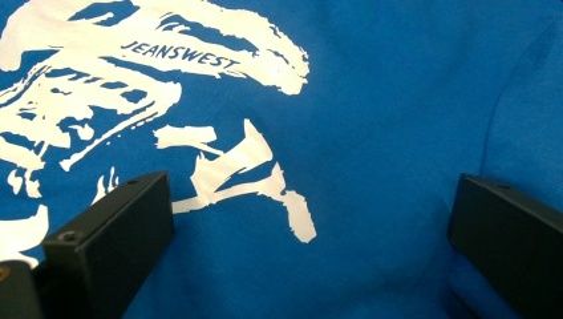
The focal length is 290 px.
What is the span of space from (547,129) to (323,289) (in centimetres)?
8.6

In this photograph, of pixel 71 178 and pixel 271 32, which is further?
pixel 271 32

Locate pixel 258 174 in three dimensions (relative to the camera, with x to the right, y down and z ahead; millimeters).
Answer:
(-8, 5, 103)

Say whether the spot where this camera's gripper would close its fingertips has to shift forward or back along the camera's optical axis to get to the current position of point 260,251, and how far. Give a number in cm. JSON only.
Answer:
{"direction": "back", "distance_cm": 3.3}

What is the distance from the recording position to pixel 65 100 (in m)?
0.118

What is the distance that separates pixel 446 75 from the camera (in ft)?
0.354

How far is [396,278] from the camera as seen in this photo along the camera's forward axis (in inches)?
2.99

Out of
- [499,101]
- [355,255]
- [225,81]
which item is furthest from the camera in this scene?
[225,81]

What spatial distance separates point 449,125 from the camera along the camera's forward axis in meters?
0.096

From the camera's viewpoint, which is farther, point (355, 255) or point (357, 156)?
point (357, 156)

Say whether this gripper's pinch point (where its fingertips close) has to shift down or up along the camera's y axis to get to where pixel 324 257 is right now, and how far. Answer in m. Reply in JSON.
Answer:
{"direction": "down", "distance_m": 0.020}

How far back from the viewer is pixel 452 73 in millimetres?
109

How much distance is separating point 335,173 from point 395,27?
84 mm

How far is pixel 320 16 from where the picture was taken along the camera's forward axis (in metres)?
0.143

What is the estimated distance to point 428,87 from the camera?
104mm

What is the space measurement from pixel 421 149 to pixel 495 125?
1.00 inches

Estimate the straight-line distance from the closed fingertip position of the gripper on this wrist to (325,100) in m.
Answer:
0.032

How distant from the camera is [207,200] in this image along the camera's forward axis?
97 mm

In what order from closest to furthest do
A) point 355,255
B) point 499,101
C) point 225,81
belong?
point 355,255, point 499,101, point 225,81

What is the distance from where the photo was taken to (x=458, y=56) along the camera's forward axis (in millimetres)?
115

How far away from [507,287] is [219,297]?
0.069m

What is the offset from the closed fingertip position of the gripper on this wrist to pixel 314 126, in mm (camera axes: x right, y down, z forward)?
(4, -19, 0)

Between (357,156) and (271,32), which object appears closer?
(357,156)

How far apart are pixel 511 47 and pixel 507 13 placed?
25 mm

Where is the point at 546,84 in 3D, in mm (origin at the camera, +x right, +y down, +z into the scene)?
(92, -26, 100)

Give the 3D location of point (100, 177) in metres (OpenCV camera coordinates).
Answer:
(-0.063, 0.006, 0.100)

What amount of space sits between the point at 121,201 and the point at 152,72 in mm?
79
